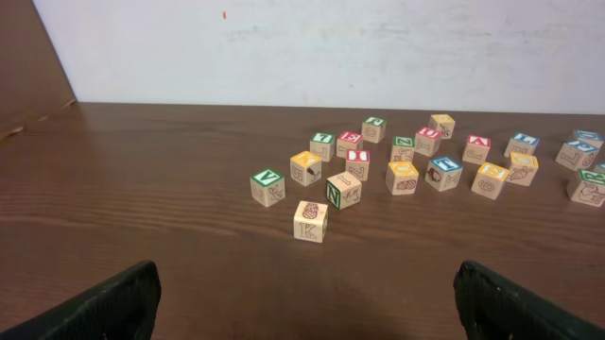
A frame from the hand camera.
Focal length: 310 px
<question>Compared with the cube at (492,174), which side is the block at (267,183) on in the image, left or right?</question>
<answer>left</answer>
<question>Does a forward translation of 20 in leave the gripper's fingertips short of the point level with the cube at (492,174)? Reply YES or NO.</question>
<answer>NO</answer>
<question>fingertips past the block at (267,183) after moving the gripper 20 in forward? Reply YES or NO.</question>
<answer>YES</answer>
